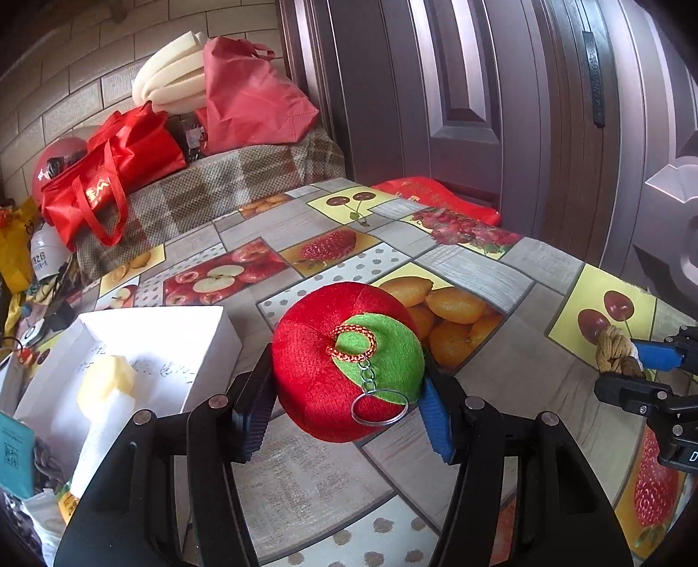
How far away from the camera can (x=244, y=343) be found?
8.39 inches

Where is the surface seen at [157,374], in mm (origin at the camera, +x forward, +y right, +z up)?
(184, -167, -80)

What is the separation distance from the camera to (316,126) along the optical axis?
574mm

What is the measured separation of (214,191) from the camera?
546 mm

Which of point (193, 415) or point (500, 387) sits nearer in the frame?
point (193, 415)

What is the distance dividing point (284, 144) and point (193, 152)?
30.2 cm

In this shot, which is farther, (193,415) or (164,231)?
(164,231)

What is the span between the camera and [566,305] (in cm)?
18.6

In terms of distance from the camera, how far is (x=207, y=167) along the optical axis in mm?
511

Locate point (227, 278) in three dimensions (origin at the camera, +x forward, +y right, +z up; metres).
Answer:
(0.303, -0.146, 0.007)

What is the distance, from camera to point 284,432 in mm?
146

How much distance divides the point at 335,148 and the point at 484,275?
0.53m

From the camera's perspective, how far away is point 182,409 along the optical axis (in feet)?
0.39

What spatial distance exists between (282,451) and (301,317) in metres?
0.10

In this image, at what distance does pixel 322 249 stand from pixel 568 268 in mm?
288

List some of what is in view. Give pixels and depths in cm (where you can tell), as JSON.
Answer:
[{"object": "teal card", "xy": [13, 451]}, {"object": "yellow-white sponge", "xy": [107, 384]}, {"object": "red plush apple", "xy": [318, 358], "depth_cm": 8.7}, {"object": "white open box", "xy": [149, 309], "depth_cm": 19.5}]

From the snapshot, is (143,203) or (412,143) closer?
(143,203)

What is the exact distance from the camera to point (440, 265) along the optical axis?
26.5cm
